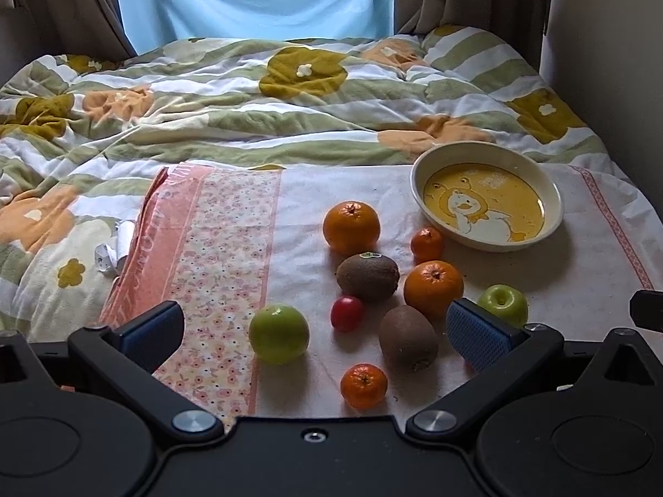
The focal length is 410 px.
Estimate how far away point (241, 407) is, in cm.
32.7
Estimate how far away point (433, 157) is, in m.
0.533
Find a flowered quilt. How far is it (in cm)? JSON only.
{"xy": [3, 247], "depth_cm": 68.6}
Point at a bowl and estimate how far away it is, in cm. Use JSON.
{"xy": [453, 153], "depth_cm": 54.5}
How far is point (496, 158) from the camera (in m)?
0.537
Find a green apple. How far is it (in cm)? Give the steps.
Position in the image: (280, 329)
Endpoints: (249, 334), (309, 334)
Span in the image = 309 - 249 = 60 px
Real span ~ 5.3 cm
Depth = focal length * real span / span in the image = 410 * 5.3 / 60 = 36.2 cm
